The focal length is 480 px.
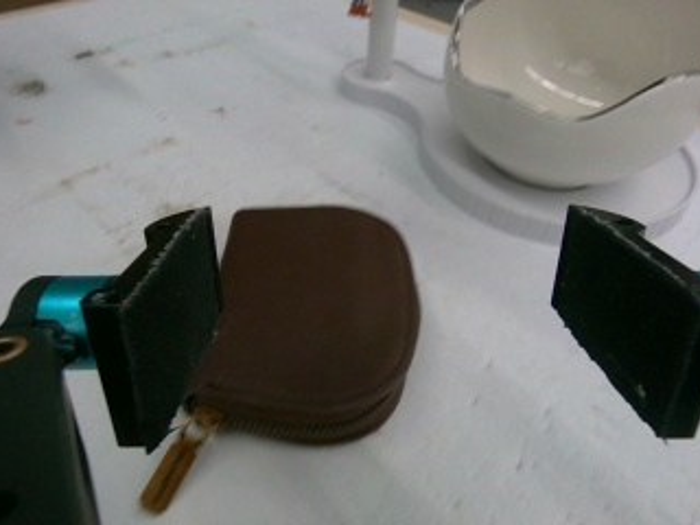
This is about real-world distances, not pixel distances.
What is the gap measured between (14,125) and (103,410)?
0.835 ft

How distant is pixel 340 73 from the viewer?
395 mm

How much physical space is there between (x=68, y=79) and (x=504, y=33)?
334 mm

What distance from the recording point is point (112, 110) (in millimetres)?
347

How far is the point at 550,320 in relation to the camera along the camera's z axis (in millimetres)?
219

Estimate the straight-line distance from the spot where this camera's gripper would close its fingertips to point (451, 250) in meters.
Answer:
0.14

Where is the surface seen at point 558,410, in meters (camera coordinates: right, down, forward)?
(0.083, 0.059, 0.188)

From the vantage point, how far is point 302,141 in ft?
1.05

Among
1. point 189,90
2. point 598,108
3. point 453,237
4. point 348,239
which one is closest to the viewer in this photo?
point 348,239

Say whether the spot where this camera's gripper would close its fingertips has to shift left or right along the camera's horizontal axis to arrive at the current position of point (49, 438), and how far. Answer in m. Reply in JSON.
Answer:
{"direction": "left", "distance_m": 0.042}

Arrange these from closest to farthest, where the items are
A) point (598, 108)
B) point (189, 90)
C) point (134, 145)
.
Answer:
point (598, 108)
point (134, 145)
point (189, 90)

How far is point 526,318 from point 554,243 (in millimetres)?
55

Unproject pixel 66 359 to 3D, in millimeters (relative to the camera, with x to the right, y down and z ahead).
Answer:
(-46, 16, 76)

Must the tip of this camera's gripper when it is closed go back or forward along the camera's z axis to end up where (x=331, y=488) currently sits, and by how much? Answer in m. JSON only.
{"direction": "forward", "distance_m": 0.051}

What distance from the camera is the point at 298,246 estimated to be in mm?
207

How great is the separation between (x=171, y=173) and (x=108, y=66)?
7.21 inches

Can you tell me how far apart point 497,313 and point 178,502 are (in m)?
0.15

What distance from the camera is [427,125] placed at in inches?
12.22

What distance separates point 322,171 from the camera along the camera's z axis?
29.3cm

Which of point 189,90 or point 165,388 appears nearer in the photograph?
point 165,388

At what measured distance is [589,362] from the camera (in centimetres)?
20.5

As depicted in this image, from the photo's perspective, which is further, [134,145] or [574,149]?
[134,145]

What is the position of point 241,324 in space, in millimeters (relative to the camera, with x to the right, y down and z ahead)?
(-40, 23, 178)

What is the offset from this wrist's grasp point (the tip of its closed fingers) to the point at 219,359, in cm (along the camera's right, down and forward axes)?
(-5.5, 2.8, 5.5)

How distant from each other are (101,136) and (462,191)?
24.2cm

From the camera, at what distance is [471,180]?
0.885ft
